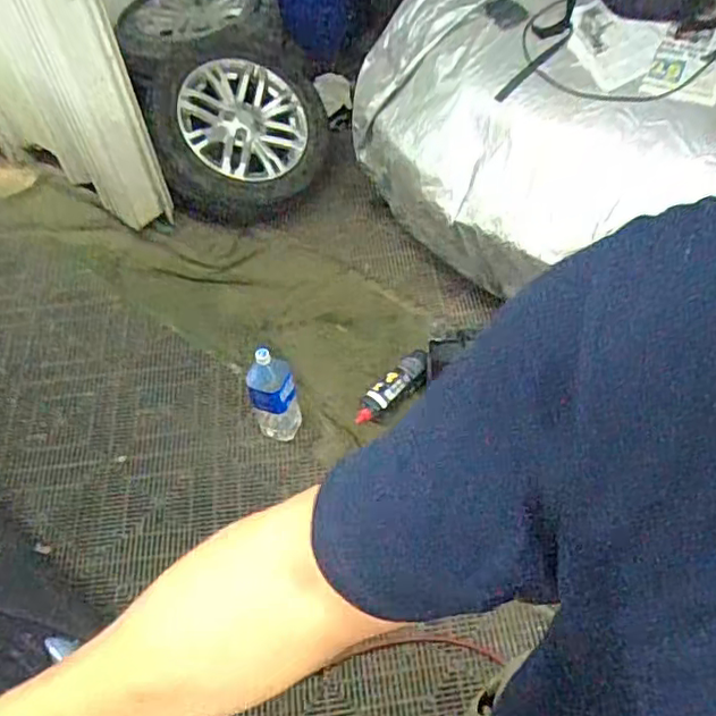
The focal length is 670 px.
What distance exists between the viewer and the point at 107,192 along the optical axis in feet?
7.493

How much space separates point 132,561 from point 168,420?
417 millimetres

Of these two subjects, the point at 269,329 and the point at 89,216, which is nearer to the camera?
the point at 269,329

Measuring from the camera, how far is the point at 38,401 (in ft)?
6.388

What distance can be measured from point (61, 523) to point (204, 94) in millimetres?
1434

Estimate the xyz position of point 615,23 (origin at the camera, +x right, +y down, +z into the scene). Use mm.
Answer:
(658, -853, 1730)

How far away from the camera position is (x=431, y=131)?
189.4cm

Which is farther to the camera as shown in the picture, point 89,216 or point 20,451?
point 89,216

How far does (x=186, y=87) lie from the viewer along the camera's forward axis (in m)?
2.245

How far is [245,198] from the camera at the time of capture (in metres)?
2.350

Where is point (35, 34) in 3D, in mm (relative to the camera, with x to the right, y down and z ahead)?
(-873, -877, 1922)

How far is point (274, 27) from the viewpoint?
8.624 ft

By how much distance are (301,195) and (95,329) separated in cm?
83.1

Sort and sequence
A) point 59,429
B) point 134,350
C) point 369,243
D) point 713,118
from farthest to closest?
point 369,243, point 134,350, point 59,429, point 713,118

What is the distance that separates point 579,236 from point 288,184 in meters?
1.147

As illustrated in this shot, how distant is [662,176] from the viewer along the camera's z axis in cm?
149.5

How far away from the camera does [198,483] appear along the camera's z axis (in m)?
1.802

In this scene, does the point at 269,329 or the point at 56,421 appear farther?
the point at 269,329

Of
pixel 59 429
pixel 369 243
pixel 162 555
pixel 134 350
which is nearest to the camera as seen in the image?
pixel 162 555

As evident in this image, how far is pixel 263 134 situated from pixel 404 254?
620mm

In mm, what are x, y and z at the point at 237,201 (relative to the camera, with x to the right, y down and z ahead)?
(-409, -534, 2359)

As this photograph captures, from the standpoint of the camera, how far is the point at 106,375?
1997mm

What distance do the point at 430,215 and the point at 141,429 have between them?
0.991 m
